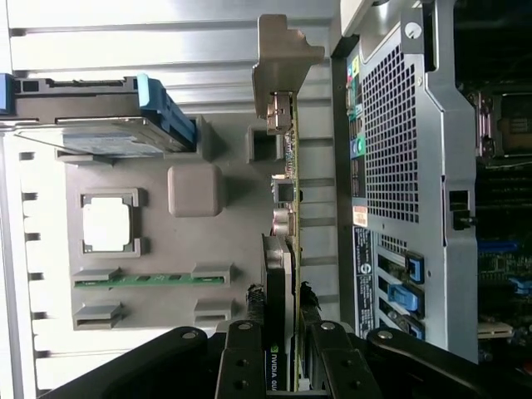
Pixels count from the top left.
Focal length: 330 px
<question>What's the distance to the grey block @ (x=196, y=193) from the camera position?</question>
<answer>~18.1 cm</answer>
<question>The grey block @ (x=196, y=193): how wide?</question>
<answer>~3.1 cm</answer>
